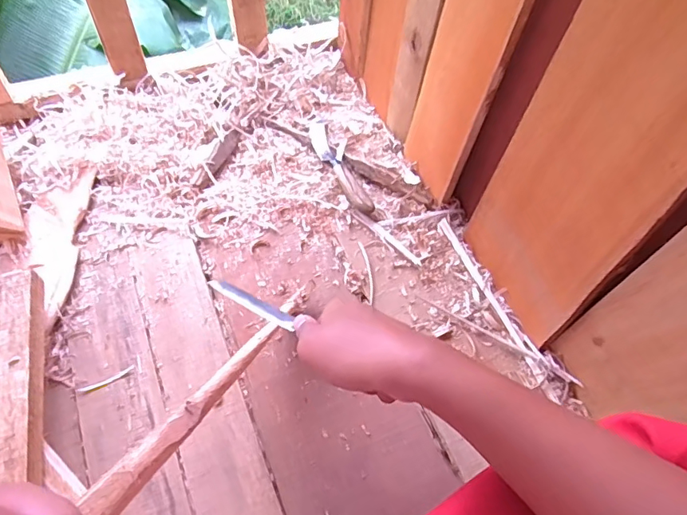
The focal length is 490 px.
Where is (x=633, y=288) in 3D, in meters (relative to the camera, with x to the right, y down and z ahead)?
(0.250, 0.027, 0.444)

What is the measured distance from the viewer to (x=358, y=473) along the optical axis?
52.5 centimetres

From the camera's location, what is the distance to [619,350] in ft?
1.61

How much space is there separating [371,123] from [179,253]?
36.5cm

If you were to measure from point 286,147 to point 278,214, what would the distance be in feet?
0.39

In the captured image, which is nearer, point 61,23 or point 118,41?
point 118,41

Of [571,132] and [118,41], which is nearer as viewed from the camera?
[571,132]

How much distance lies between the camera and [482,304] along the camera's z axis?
0.62 m

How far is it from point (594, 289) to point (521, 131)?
0.17 m

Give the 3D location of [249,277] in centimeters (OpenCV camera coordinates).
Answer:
(-12.3, 2.6, 63.9)

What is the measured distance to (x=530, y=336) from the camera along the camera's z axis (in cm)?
59.6

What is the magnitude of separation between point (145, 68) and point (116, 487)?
0.73m

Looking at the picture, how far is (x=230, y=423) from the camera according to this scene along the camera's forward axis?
533 millimetres

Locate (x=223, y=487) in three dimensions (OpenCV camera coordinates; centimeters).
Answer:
(-12.3, 23.5, 49.8)

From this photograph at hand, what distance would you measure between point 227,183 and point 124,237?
0.16m

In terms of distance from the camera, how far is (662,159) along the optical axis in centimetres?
37.8

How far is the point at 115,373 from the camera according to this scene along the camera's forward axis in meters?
0.56

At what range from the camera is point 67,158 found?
67.3cm

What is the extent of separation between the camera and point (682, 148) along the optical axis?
0.36 meters

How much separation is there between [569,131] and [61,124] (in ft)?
2.23

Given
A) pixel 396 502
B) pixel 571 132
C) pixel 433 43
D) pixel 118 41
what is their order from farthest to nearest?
pixel 118 41
pixel 433 43
pixel 396 502
pixel 571 132

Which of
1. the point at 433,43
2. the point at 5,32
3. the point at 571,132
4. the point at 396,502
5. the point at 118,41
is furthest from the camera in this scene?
the point at 5,32
